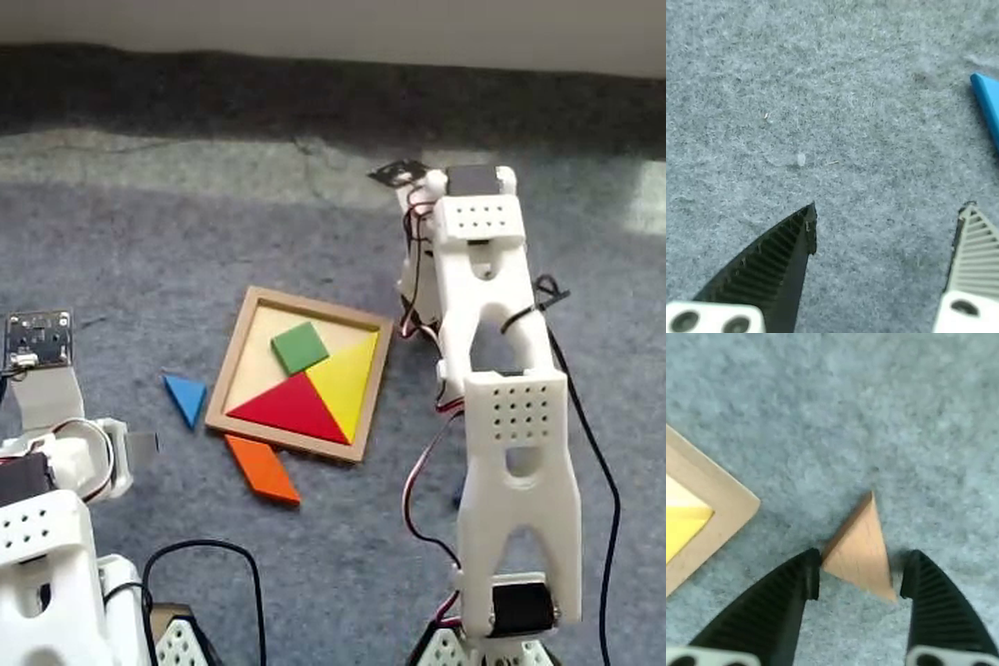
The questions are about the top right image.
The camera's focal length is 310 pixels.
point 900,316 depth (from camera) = 15 centimetres
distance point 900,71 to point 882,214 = 6 centimetres
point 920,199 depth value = 14 centimetres
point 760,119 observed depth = 15 centimetres
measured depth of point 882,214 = 14 centimetres
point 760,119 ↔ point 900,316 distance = 11 centimetres
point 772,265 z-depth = 10 centimetres
